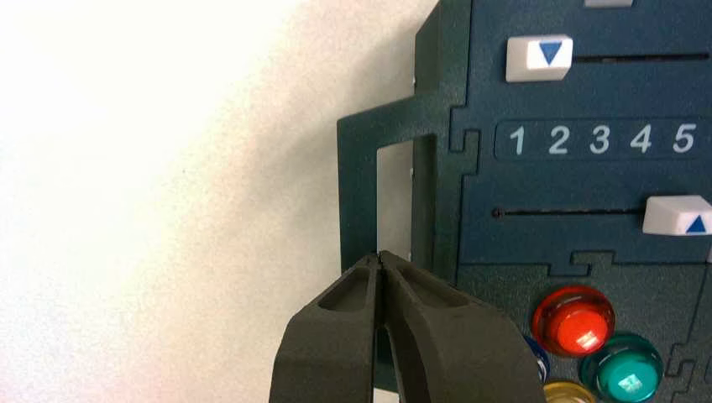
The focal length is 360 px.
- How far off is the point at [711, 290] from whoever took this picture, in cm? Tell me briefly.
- Maybe 11.5 cm.
